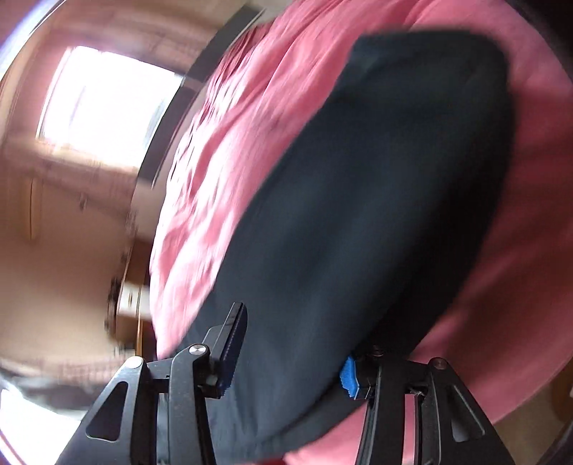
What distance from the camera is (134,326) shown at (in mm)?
1301

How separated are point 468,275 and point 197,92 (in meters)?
1.873

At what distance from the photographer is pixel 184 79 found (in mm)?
1186

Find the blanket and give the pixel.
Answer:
[229, 136]

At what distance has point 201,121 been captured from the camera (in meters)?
1.091

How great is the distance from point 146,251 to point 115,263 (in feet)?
1.433

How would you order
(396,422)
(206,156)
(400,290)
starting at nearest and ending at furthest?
(396,422), (400,290), (206,156)

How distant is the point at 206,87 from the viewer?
127.8cm

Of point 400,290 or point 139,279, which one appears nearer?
point 400,290

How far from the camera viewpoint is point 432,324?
84 millimetres

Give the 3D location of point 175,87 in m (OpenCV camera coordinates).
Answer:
(-0.873, -1.289, 1.251)

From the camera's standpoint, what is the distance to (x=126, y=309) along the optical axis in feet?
4.221

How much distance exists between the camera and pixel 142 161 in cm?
143.7

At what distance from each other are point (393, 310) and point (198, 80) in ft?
6.165

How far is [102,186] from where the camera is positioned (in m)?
1.387

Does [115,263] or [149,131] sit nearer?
[149,131]

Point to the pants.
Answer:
(375, 200)

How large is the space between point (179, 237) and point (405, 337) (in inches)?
18.16

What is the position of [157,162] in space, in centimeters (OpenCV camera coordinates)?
(-104.2, -71.1, 148.9)
